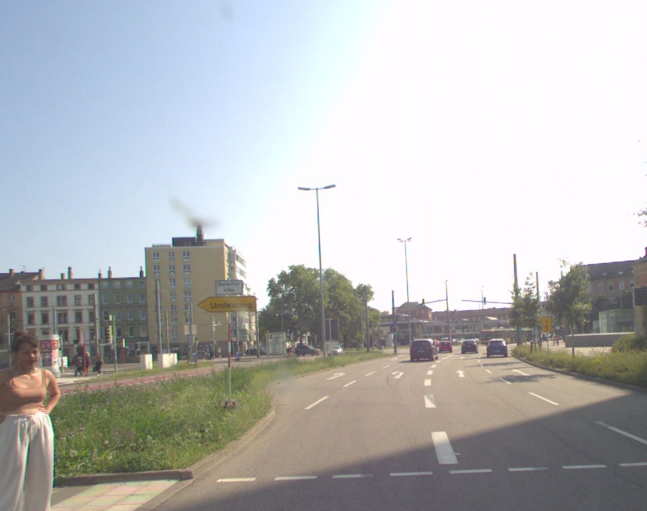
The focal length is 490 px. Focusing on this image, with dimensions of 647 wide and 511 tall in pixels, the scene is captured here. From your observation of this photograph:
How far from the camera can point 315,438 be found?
7789 mm

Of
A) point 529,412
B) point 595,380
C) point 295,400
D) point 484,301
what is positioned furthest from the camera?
point 484,301

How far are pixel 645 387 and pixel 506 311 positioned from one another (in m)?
33.9

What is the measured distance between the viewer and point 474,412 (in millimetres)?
9715

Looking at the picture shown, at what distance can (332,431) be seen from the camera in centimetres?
844

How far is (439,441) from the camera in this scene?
702 centimetres

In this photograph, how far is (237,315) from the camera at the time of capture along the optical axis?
37.8 feet

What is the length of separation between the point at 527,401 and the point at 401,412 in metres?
3.35

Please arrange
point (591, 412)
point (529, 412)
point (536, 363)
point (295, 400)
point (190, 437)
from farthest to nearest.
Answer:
point (536, 363)
point (295, 400)
point (529, 412)
point (591, 412)
point (190, 437)

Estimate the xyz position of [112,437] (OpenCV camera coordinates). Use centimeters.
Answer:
(-288, 252, 710)

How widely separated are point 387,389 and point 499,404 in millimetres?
5311

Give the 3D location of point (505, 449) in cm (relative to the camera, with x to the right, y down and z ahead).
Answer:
(253, 265, 620)

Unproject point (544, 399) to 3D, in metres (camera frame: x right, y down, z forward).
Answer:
(5.61, 3.56, 11.34)

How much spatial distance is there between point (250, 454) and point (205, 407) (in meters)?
1.99

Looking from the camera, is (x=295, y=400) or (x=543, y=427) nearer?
(x=543, y=427)

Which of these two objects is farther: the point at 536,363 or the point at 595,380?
the point at 536,363

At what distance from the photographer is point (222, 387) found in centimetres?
1526

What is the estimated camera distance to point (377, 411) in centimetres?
1053

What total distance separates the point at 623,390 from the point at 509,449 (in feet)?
28.3

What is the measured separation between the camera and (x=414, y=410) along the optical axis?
10.4 meters

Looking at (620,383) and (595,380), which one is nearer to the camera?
(620,383)

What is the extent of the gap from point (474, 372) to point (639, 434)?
54.3 feet

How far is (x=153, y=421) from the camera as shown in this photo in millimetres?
7365
